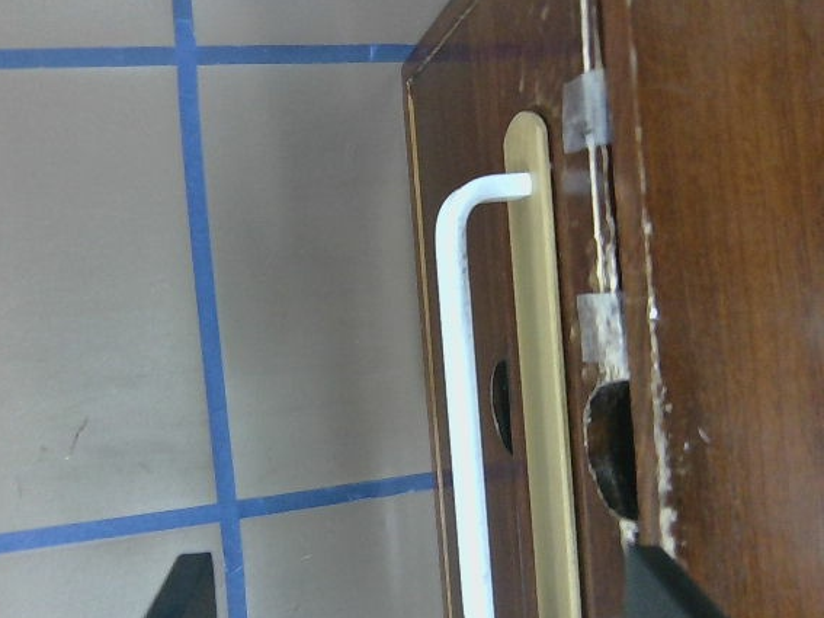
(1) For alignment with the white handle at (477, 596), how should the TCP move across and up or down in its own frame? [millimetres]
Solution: The gripper should go 25 millimetres to the right and 41 millimetres down.
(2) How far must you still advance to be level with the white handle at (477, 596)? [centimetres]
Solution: Around 6.0 centimetres forward.
